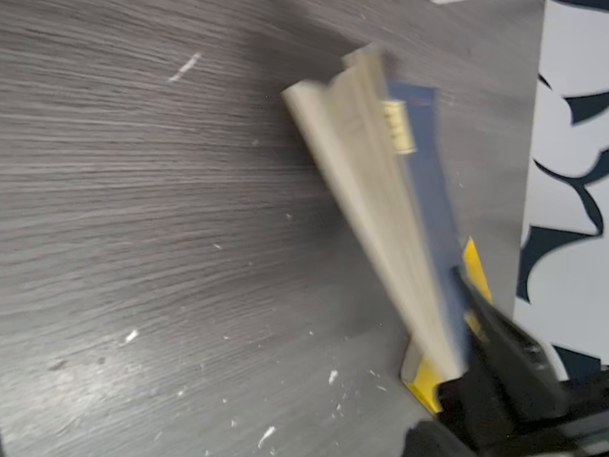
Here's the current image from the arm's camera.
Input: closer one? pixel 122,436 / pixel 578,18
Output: Pixel 122,436
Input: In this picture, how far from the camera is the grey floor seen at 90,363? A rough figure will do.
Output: 0.19 meters
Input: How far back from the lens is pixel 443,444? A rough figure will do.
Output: 0.09 meters
